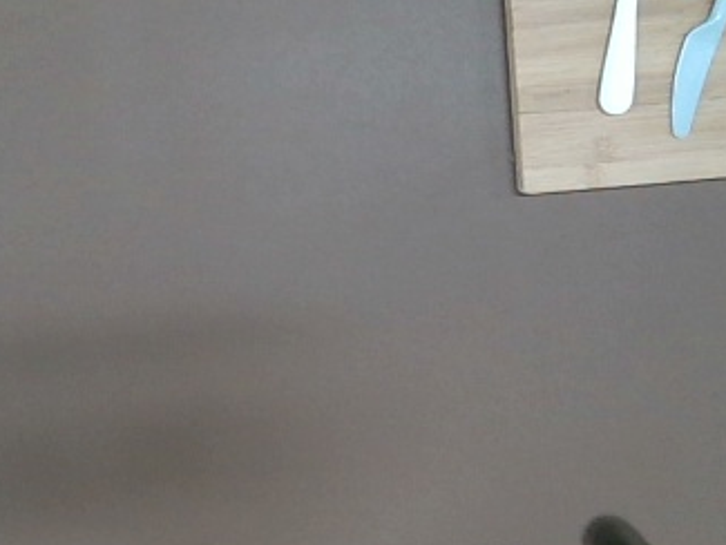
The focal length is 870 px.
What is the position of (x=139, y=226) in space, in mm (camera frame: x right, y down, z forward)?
(-159, -33, 601)

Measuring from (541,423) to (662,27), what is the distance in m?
0.29

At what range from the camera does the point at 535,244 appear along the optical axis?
625mm

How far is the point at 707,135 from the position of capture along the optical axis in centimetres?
61.4

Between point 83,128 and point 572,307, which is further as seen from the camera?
point 572,307

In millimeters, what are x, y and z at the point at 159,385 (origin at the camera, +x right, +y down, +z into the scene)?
(-147, 81, 615)

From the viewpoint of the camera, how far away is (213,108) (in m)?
0.60

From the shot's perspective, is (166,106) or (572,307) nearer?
(166,106)

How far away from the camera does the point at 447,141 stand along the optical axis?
0.61 m

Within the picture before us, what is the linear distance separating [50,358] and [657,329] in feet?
1.43

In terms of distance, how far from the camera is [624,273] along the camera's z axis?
2.074 ft

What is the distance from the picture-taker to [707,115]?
612 mm

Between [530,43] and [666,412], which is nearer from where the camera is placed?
[530,43]

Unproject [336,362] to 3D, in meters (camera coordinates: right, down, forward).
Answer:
(-0.020, 0.065, 0.624)

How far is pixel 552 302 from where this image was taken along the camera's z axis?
63.1 cm

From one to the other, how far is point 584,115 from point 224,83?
0.815ft

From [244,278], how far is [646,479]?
32.6 cm

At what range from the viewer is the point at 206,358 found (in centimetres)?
61.6

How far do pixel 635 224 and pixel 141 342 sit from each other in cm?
36.0

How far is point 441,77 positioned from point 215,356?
0.831 feet

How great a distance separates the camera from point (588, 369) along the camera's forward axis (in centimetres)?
63.9
